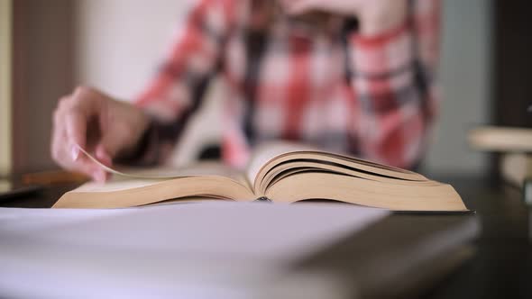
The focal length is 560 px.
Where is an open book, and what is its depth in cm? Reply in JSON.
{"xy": [273, 183], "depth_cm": 39.5}
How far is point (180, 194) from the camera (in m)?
0.379
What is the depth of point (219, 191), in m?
0.384
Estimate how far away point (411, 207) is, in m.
0.365
